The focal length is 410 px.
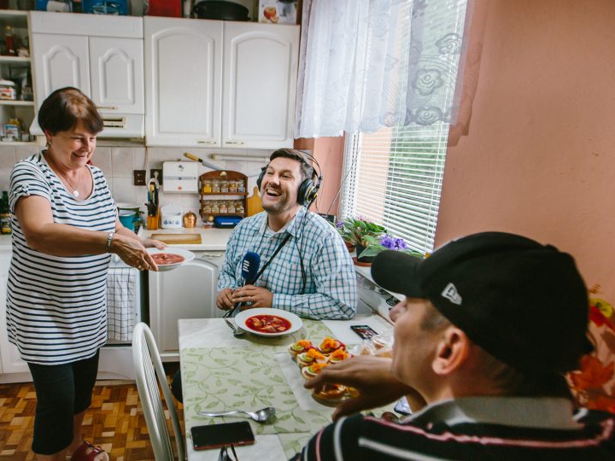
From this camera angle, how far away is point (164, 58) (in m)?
2.55

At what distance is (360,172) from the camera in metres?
2.68

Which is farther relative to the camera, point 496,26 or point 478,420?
point 496,26

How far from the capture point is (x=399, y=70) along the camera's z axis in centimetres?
147

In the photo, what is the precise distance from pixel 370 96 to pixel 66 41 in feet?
6.44

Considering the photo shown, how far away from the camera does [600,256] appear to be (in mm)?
920

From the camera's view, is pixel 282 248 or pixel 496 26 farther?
pixel 282 248

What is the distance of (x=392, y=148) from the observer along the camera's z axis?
7.37ft

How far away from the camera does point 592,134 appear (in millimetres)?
936

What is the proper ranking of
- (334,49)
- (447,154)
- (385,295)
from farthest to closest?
1. (334,49)
2. (385,295)
3. (447,154)

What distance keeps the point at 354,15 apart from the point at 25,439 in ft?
8.59

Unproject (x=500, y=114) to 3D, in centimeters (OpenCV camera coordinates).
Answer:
(55, -33, 121)

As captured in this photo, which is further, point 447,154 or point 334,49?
point 334,49

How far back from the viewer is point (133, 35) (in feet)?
8.07

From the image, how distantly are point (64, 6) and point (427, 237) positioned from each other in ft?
8.24

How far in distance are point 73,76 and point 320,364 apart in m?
2.36

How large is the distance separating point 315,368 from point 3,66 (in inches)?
108

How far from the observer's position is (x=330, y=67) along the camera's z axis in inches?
82.1

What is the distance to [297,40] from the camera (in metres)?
2.76

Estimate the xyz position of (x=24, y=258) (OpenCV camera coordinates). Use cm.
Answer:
(-101, 10, 137)

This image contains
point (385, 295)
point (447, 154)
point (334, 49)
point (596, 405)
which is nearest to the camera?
point (596, 405)

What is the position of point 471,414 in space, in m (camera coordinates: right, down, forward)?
(0.19, 0.22, 0.50)

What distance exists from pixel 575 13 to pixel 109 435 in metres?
2.48
